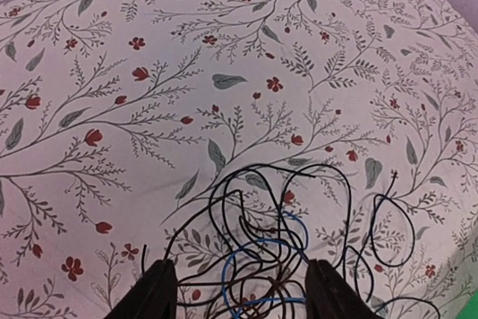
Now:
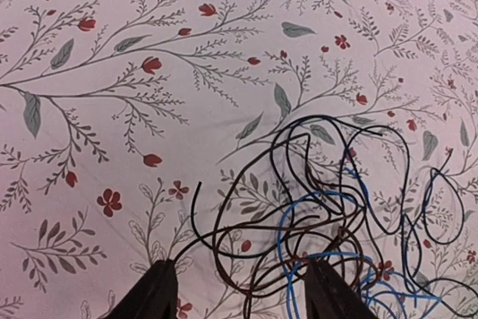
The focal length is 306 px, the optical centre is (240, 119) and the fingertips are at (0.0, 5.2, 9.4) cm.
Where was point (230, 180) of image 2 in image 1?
[174, 238]
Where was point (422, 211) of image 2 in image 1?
[370, 238]
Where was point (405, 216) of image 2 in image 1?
[349, 247]
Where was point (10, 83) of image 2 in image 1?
out of view
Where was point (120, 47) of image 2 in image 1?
[64, 122]
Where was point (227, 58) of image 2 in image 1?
[162, 121]
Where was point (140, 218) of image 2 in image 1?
[100, 280]
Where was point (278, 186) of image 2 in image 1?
[220, 238]
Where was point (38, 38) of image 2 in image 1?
out of view
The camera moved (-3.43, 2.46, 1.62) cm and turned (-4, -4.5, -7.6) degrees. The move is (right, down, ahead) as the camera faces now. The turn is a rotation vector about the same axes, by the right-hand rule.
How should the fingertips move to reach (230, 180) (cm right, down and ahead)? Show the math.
In image 1: (174, 238)
Lens distortion: too large to triangulate
Estimated depth ≈ 19.8 cm
Right of the camera = (x - centre x) · depth / focal length = (230 - 240) · 19.8 / 306 = -0.6 cm
Down from the camera = (y - centre y) · depth / focal length = (180 - 119) · 19.8 / 306 = 3.9 cm
From the fingertips = (right, down, depth) - fingertips = (-0.6, 3.9, 19.8) - (0.0, 5.2, 9.4) = (-0.6, -1.3, 10.4) cm
Would closing now pinch that exact spot? no
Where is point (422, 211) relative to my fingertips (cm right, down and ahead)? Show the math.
In image 1: (370, 238)
Lens distortion: too large to triangulate
Estimated depth ≈ 21.3 cm
Right of the camera ≈ 15.0 cm
Down from the camera ≈ 7.5 cm
From the fingertips = (right, down, depth) - fingertips = (15.0, 7.5, 21.3) - (0.0, 5.2, 9.4) = (15.0, 2.3, 11.9) cm
Would closing now pinch that exact spot? no
